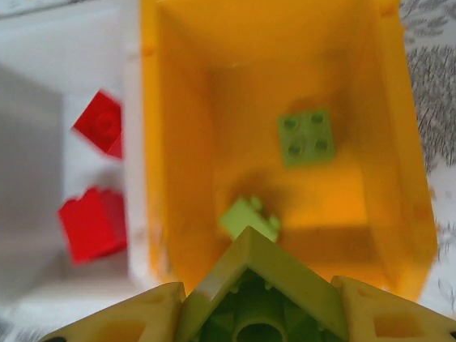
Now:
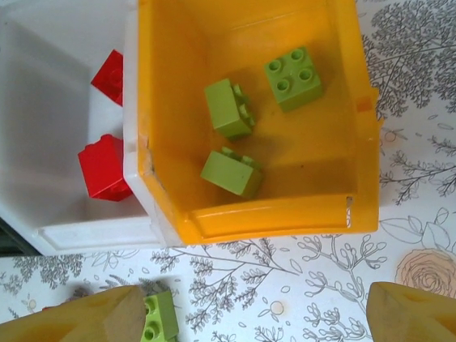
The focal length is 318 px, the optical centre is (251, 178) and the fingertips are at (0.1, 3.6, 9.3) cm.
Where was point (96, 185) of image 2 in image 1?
[82, 250]
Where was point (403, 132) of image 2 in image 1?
[433, 190]
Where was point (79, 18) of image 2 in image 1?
[57, 50]
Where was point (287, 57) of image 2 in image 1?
[305, 116]
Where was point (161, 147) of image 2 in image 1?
[175, 231]
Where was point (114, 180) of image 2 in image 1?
[105, 245]
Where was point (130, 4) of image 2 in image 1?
[131, 51]
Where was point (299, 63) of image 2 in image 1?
[317, 127]
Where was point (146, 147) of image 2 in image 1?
[159, 243]
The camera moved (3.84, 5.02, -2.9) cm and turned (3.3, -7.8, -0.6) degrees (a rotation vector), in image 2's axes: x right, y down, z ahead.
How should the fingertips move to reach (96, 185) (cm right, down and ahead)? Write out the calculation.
Same point in image 1: (82, 250)
Lens distortion: small
With the camera's turn undone = (82, 250) rotated by (-3.3, 7.8, 0.6) degrees = (131, 263)
Parallax in y = 263 − 185 = 78 px
Pixels from centre = 263 − 178 = 85 px
Depth = (focal length × move down − pixels from centre × move ahead) ÷ parallax = (318 × 5.02 − 85 × (-2.9)) ÷ 78 = (1596.36 − (-246.5)) ÷ 78 = 1842.86 ÷ 78 = 23.6 cm
Right of the camera ≈ -11.7 cm
Down from the camera ≈ 0.6 cm
Offset = (right, down, depth) − fingertips = (-11.7, 0.6, 23.6) − (0.1, 3.6, 9.3) = (-11.8, -3.0, 14.3) cm
Would the fingertips close on that exact spot? no
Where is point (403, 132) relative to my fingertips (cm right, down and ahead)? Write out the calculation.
Same point in image 1: (433, 190)
Lens distortion: small
With the camera's turn undone = (433, 190) rotated by (-3.3, 7.8, 0.6) degrees = (496, 213)
Parallax in x = 496 − 403 = 93 px
Pixels from centre = 496 − 251 = 245 px
Depth = (focal length × move right − pixels from centre × move ahead) ÷ parallax = (318 × 3.84 − 245 × (-2.9)) ÷ 93 = (1221.12 − (-710.5)) ÷ 93 = 1931.62 ÷ 93 = 20.8 cm
Right of the camera = (x − centre x) × depth ÷ focal length = (403 − 251) × 20.8 ÷ 318 = 9.9 cm
Down from the camera = (y − centre y) × depth ÷ focal length = (132 − 178) × 20.8 ÷ 318 = -3.0 cm
Offset = (right, down, depth) − fingertips = (9.9, -3.0, 20.8) − (0.1, 3.6, 9.3) = (9.8, -6.6, 11.5) cm
Would the fingertips close on that exact spot? no
